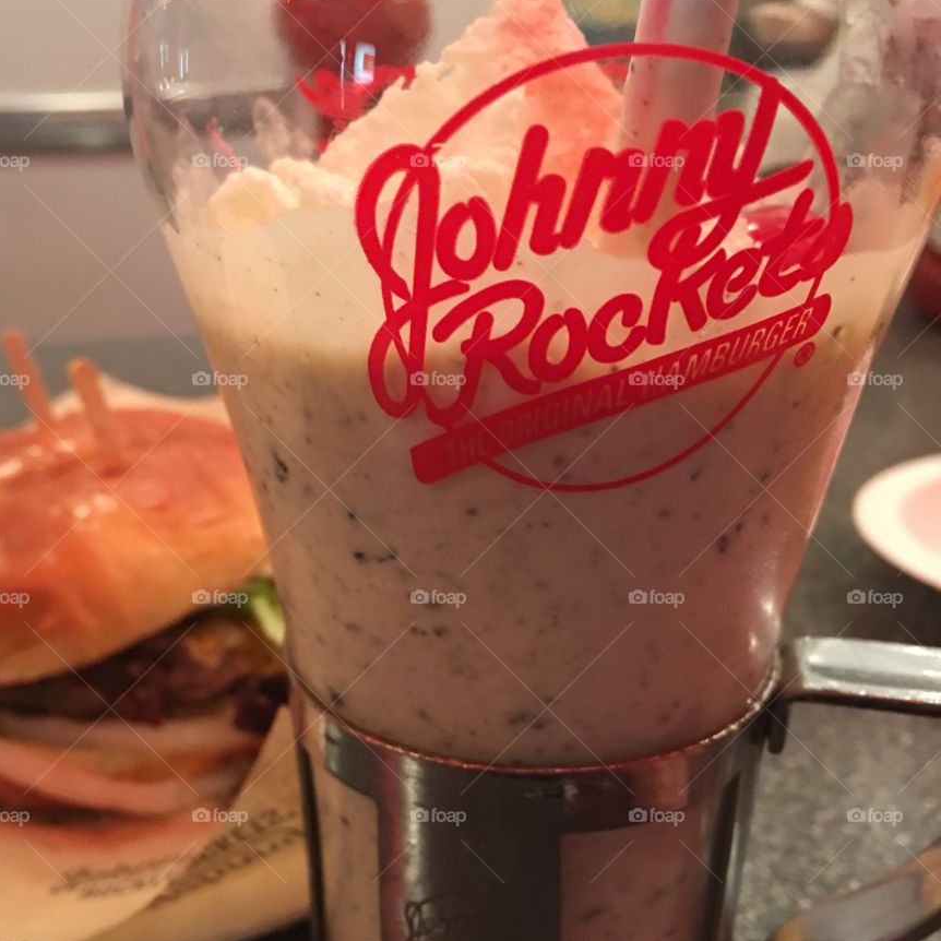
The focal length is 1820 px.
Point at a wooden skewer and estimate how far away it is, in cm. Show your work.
Position in the image: (27, 377)
Opposite edges: (8, 330), (48, 427)
Size in pixels = √((48 - 8)² + (427 - 330)²) = 105 px
Physical size ≈ 2.8 cm
Distance from the camera = focal length · physical size / size in pixels = 1820 · 2.8 / 105 = 48.5 cm
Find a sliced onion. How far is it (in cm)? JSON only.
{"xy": [63, 769], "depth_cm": 45.8}
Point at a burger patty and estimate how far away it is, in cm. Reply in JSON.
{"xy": [166, 678], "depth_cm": 48.4}
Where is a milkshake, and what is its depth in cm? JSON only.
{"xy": [536, 455], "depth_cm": 27.8}
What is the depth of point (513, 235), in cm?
26.7
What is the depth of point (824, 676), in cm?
31.4
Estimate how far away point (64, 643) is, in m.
0.46
